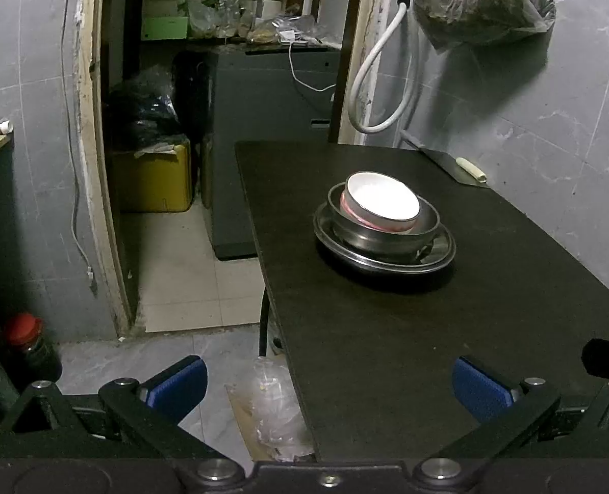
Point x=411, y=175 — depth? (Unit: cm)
68.3
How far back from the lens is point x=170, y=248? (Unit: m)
1.686
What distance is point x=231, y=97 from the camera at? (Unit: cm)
126.1
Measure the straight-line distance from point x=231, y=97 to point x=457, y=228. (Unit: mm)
1015
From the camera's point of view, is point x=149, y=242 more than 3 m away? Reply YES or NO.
NO
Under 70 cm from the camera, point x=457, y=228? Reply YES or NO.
YES
